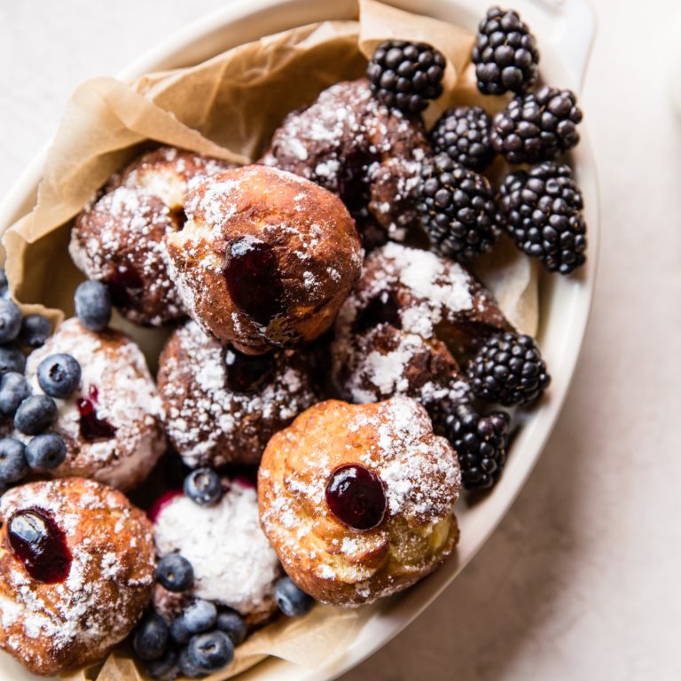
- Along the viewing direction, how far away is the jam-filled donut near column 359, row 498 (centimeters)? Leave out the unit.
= 29.5
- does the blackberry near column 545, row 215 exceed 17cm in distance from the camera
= yep
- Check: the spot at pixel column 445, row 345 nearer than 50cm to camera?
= yep
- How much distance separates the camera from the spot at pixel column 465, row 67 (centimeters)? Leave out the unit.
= 33.7
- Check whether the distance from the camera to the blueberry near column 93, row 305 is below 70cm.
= yep
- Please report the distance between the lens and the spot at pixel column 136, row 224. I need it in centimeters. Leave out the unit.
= 32.5
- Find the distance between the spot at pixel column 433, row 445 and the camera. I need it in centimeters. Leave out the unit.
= 30.8
